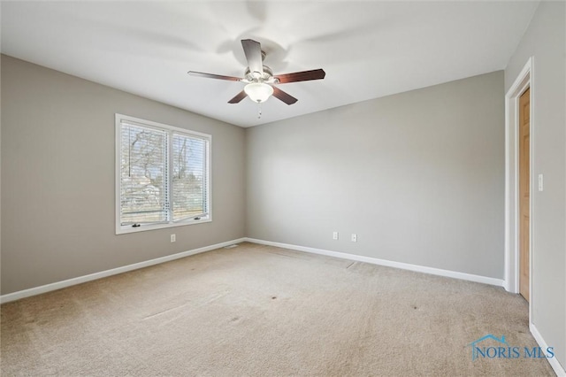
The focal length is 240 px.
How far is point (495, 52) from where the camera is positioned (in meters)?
2.46

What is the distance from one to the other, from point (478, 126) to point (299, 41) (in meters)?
2.47

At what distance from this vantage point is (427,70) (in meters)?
2.84

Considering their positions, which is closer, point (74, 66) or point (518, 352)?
point (518, 352)

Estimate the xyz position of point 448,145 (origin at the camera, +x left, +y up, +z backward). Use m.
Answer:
(-2.21, 0.57, -3.17)

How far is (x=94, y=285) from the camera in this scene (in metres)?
2.92

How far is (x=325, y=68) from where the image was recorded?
2807mm

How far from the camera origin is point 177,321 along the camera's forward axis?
7.02 feet

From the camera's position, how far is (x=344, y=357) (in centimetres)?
168

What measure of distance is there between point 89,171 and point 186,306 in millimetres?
2201

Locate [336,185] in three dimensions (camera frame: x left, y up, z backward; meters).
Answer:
(-0.93, 0.05, -4.14)

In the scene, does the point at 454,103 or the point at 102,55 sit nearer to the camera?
the point at 102,55

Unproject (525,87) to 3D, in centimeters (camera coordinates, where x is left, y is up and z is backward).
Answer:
(-243, 101, -237)

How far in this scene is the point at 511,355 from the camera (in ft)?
5.57

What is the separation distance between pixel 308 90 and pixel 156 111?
242 centimetres

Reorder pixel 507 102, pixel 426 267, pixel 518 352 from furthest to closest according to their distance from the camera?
pixel 426 267 > pixel 507 102 > pixel 518 352

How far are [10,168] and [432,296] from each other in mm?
4753

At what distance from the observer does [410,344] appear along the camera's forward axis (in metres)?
1.81

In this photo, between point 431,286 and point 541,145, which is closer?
point 541,145

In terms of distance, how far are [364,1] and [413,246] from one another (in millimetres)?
3053

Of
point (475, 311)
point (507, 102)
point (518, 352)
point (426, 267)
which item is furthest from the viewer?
point (426, 267)

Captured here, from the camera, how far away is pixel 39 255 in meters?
2.71

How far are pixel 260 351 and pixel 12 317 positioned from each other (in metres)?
2.37
